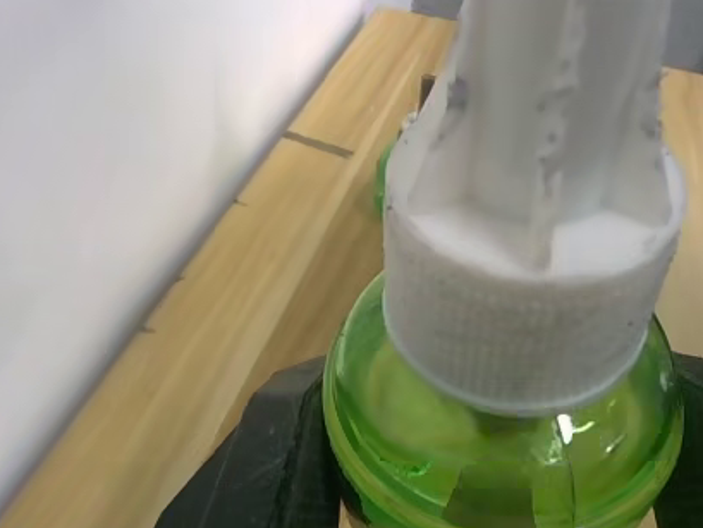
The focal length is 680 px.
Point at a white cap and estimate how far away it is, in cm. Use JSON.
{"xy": [509, 253], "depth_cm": 5.5}
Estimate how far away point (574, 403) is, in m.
0.064
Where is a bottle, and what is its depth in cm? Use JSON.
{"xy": [506, 408], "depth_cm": 6.3}
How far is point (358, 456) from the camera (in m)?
0.071
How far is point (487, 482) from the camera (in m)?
0.066
